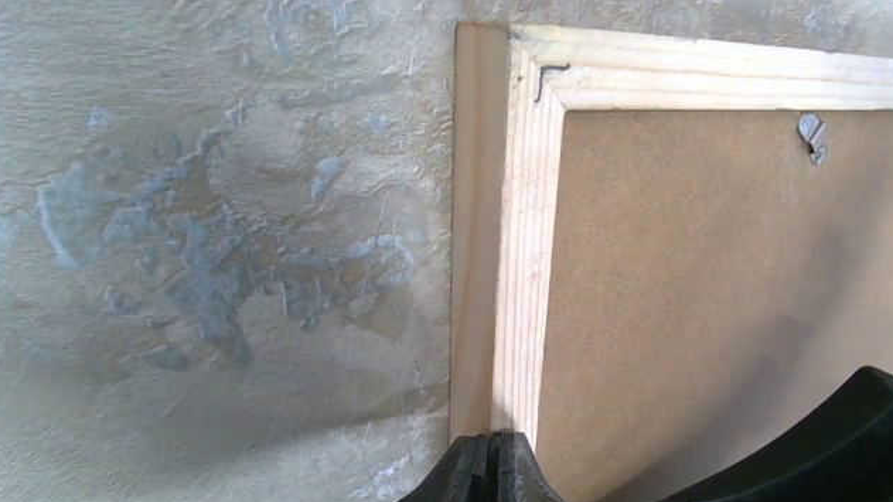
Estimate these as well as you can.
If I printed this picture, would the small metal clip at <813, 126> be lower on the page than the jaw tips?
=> no
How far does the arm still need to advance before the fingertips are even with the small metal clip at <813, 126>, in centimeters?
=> 10.0 centimeters
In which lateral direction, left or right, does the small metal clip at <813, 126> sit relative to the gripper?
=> right
